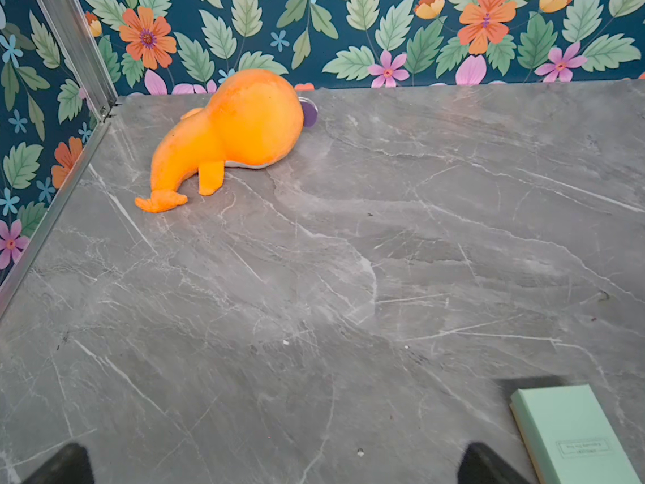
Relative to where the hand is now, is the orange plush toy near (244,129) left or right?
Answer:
left
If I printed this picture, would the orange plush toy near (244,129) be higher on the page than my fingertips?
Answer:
yes
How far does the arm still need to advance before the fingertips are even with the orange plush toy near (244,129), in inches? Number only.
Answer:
14.9
